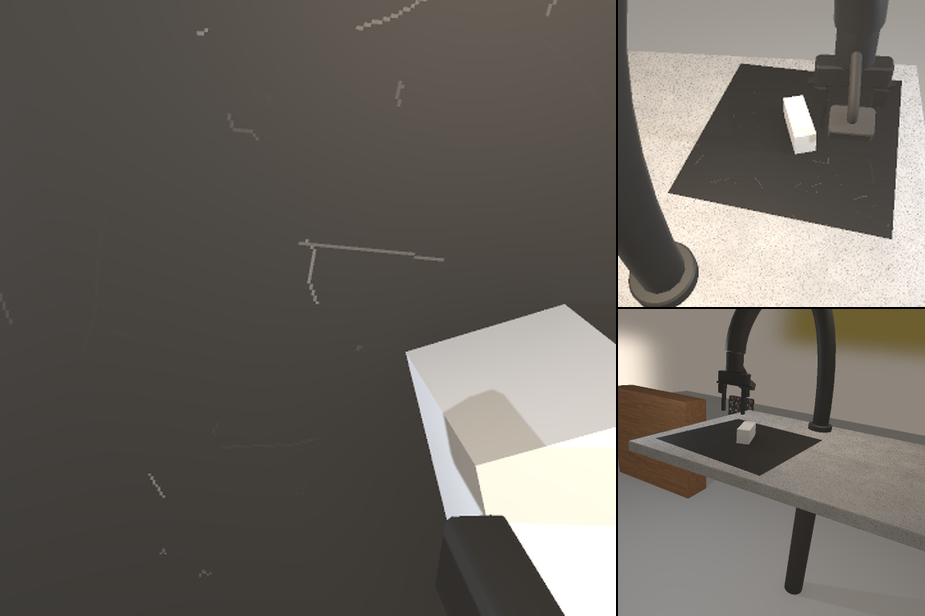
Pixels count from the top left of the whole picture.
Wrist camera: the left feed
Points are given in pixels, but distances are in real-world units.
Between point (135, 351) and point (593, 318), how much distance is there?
10.6cm

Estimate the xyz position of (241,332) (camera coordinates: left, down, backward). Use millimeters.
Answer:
(15, 6, -147)

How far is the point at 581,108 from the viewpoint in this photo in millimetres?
138

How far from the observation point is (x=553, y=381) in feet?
0.44

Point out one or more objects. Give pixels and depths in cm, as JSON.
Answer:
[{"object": "block", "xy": [569, 460], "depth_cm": 12.0}]

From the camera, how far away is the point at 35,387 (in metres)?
0.14

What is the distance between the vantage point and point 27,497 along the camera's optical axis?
15.7cm

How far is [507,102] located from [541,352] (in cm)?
5.2

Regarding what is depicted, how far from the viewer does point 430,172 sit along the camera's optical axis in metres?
0.14

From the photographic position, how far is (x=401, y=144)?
0.442ft

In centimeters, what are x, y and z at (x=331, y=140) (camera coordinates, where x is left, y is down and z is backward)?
(-0.4, -3.4, -13.2)

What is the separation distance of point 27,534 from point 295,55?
0.447ft

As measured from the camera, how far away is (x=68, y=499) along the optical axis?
15.9 centimetres

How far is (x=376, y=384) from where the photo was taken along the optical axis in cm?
15.8
